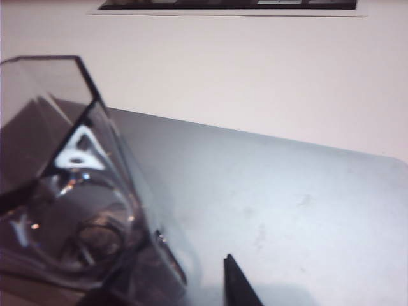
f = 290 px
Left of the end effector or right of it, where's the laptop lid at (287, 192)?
right
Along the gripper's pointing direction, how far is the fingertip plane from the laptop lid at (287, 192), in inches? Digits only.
3.0
